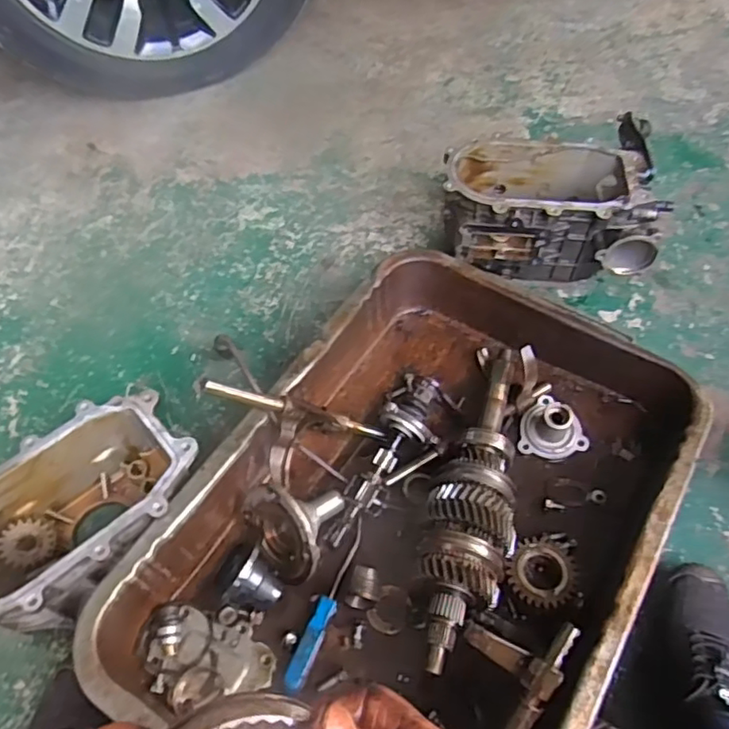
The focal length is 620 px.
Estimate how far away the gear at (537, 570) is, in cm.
67.9
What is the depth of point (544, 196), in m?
0.837
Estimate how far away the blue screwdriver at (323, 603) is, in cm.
67.2
